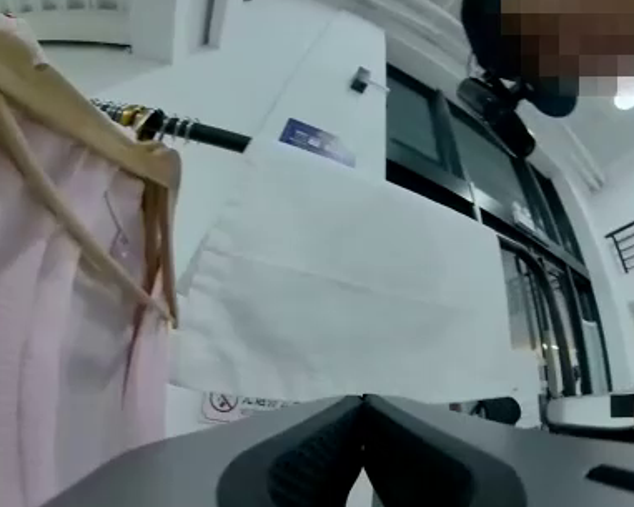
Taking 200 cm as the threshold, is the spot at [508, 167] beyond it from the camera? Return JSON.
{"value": true}
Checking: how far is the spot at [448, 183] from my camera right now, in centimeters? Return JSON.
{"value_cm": 165.5}
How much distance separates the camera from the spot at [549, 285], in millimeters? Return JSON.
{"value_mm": 400}
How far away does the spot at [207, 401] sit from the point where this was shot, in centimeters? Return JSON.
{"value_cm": 51.4}
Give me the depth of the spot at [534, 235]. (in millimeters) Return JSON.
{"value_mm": 1898}
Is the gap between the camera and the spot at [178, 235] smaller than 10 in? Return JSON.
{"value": false}
